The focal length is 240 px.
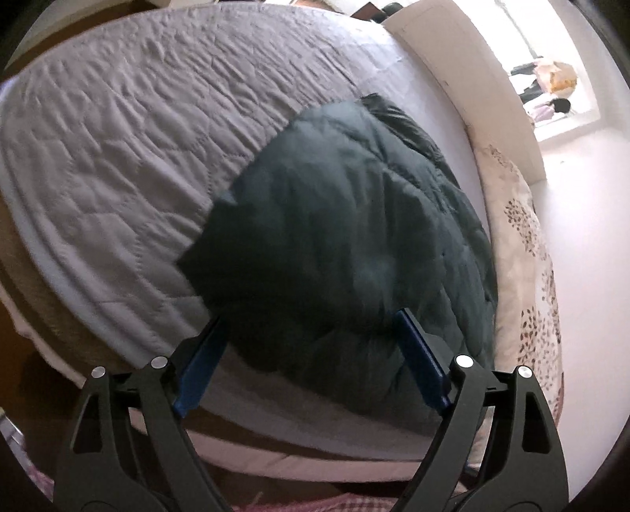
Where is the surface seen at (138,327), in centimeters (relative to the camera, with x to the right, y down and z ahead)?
(-9.6, 4.1, 10.1)

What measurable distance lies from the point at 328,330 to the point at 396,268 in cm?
5.6

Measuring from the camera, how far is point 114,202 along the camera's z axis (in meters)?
0.10

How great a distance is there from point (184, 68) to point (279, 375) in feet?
0.90

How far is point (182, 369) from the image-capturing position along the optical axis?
0.07m

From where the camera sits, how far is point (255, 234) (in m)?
0.12

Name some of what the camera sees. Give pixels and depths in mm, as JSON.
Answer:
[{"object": "grey quilted bed cover", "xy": [118, 158], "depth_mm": 107}, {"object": "dark green quilted jacket", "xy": [343, 244], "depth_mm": 124}]

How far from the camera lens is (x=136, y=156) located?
0.379ft

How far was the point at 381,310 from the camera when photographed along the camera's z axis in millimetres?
126

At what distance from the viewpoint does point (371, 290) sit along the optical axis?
4.91 inches

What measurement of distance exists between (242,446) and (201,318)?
0.315 feet

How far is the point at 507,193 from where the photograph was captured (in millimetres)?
963

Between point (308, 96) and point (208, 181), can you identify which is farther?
point (308, 96)

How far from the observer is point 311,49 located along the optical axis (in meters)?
0.29

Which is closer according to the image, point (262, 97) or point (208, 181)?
point (208, 181)

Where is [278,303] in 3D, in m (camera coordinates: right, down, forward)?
(-0.018, 0.027, 0.124)

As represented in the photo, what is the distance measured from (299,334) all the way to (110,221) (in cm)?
12.9

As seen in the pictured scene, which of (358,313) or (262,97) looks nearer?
(358,313)
